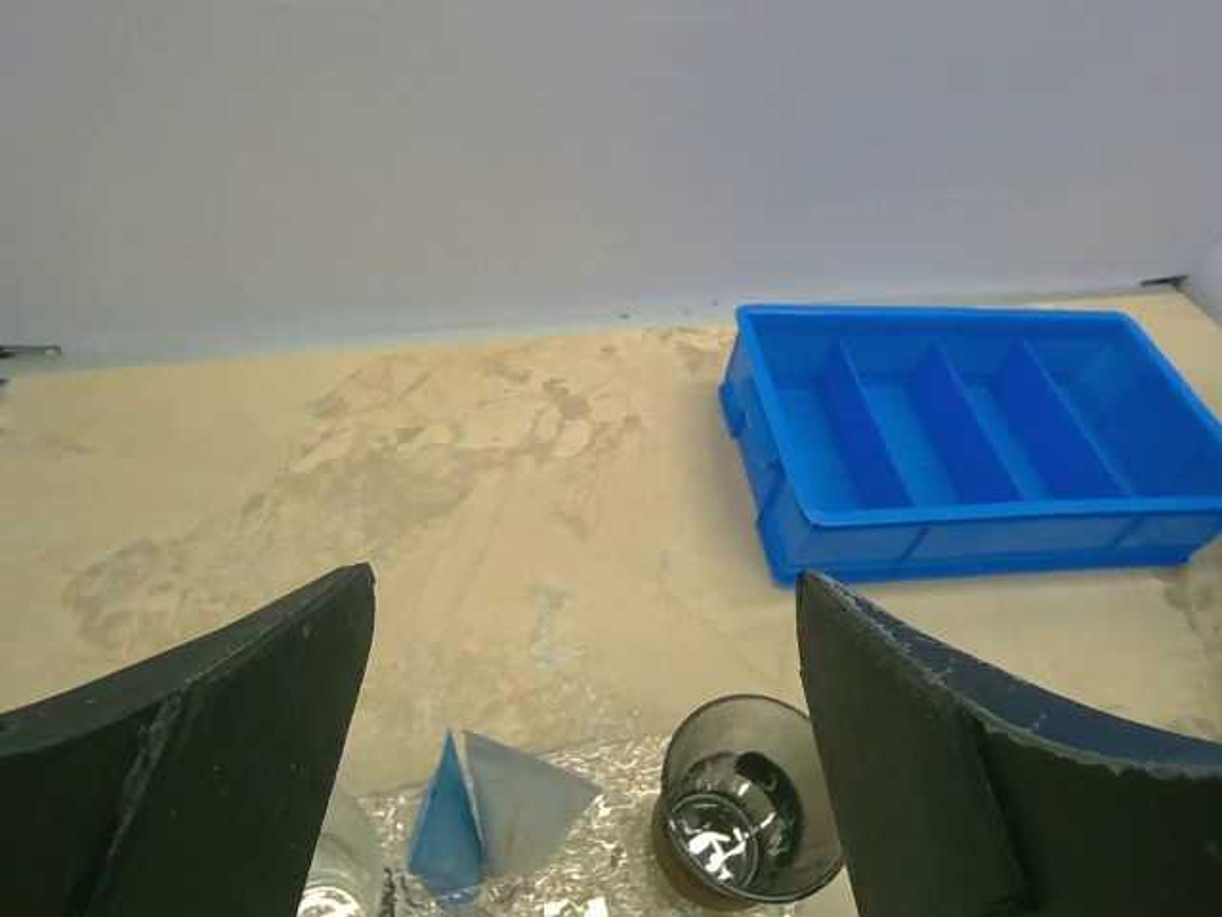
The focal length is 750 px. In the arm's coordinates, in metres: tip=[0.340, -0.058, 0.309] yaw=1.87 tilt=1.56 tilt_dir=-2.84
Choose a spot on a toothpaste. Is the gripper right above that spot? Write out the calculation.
Toothpaste: at (482, 812)
Going straight down, the gripper lands at: (553, 805)
Offset right in the image ≈ -0.026 m
Offset up in the image ≈ 0.007 m
Image right, in the arm's axes = (cos(yaw), sin(yaw)) = (cos(1.87), sin(1.87)) = (-0.295, 0.956)
Image up, in the arm's axes = (-sin(yaw), cos(yaw)) = (-0.956, -0.295)
Move = offset right × image right + offset up × image up = -0.026 × (-0.295, 0.956) + 0.007 × (-0.956, -0.295) = (0.001, -0.027) m
New position = tip + move = (0.340, -0.058) + (0.001, -0.027) = (0.341, -0.085) m
Length of the move = √(0.001² + (-0.027)²) = 0.027 m
Lined up (within 0.02 m)? 0.027 ≥ 0.02, so no
